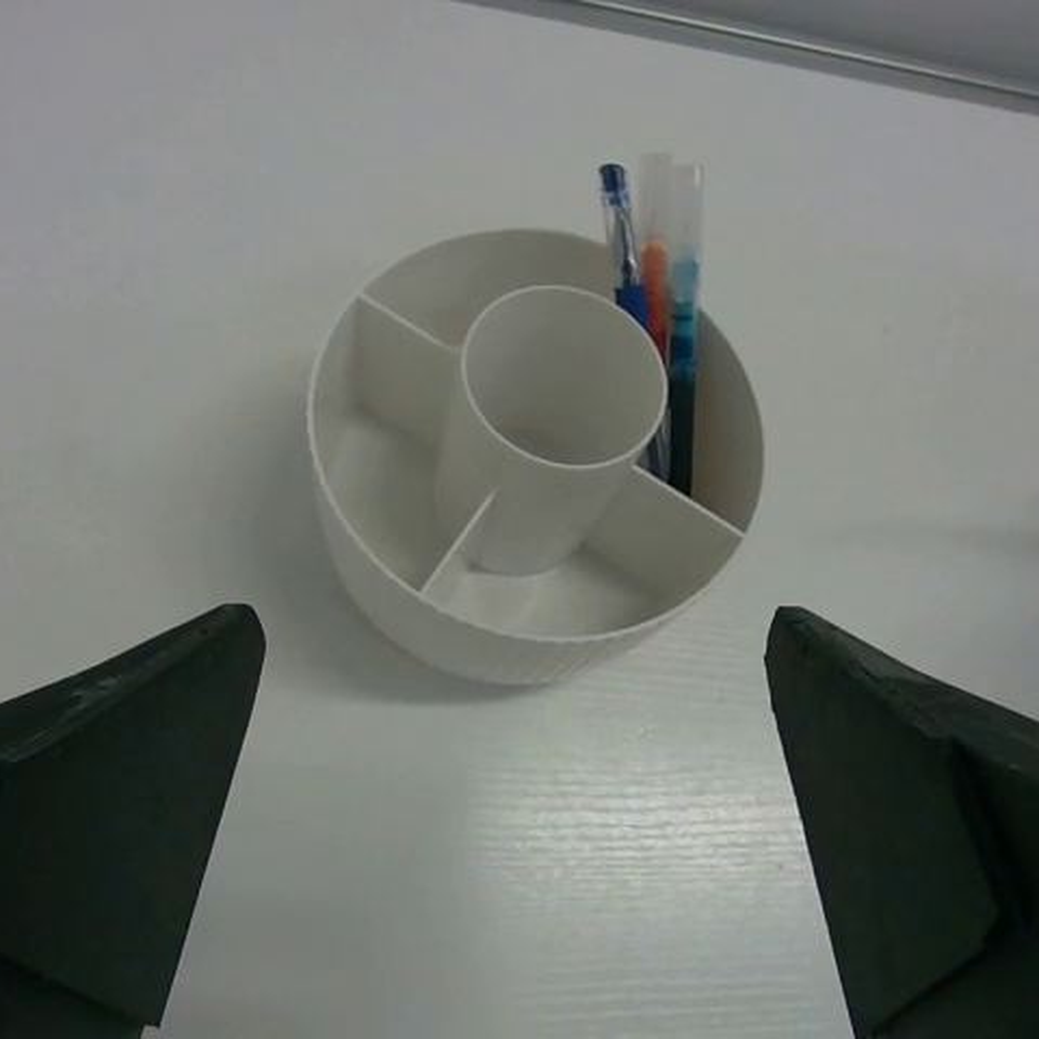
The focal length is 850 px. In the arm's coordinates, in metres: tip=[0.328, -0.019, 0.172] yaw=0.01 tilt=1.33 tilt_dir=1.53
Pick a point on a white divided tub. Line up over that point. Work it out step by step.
White divided tub: at (516, 637)
Where the gripper would land: (434, 777)
Error right in the picture ≈ 0.015 m
Error up in the picture ≈ 0.025 m
Picture right, in the arm's axes = (cos(yaw), sin(yaw)) = (cos(0.01), sin(0.01)) = (1.000, 0.010)
Picture up, in the arm's axes = (-sin(yaw), cos(yaw)) = (-0.010, 1.000)
Move = error right · picture right + error up · picture up = 0.015 · (1.000, 0.010) + 0.025 · (-0.010, 1.000) = (0.015, 0.025) m
Goal = tip + move = (0.328, -0.019) + (0.015, 0.025) = (0.343, 0.006) m
Length of the move = √(0.015² + 0.025²) = 0.029 m
Lined up before moving (within 0.02 m)? 0.029 ≥ 0.02, so no
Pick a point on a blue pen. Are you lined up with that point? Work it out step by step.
Blue pen: at (682, 345)
Where the gripper would land: (434, 777)
Error right in the picture ≈ 0.073 m
Error up in the picture ≈ 0.134 m
Picture right, in the arm's axes = (cos(yaw), sin(yaw)) = (cos(0.01), sin(0.01)) = (1.000, 0.010)
Picture up, in the arm's axes = (-sin(yaw), cos(yaw)) = (-0.010, 1.000)
Move = error right · picture right + error up · picture up = 0.073 · (1.000, 0.010) + 0.134 · (-0.010, 1.000) = (0.072, 0.135) m
Goal = tip + move = (0.328, -0.019) + (0.072, 0.135) = (0.400, 0.116) m
Length of the move = √(0.072² + 0.135²) = 0.153 m
Lined up (within 0.02 m)? 0.153 ≥ 0.02, so no
